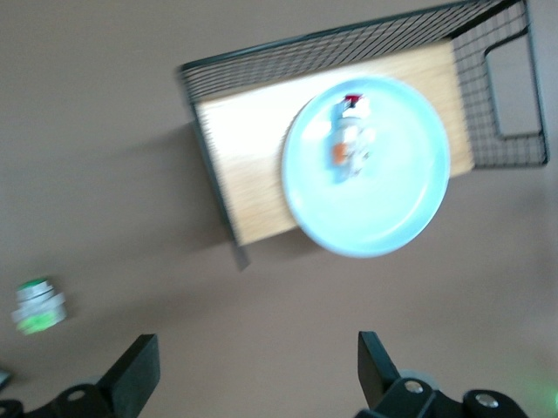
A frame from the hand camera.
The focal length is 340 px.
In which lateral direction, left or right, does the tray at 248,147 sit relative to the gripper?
left
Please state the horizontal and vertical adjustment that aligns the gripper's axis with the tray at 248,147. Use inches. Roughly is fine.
left 1 in and up 4 in
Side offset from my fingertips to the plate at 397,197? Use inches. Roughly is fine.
right 6 in
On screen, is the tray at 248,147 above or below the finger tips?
above
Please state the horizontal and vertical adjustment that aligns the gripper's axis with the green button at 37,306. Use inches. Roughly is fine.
left 12 in and down 3 in
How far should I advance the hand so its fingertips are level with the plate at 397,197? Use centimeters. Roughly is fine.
22 cm
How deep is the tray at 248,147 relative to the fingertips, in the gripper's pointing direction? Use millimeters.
190 mm
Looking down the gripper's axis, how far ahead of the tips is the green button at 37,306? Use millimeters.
267 mm
